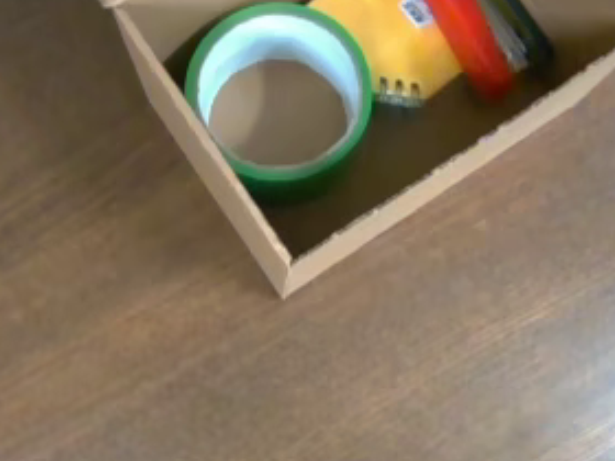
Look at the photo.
> i need the depth for the point at (376, 246)
[inches]
15.2
> please estimate depth for the point at (308, 31)
[inches]
14.3
> How far is the point at (187, 200) from the point at (361, 242) in inches?
3.8
> How far does the camera sit from the point at (508, 306) in inches?
15.1
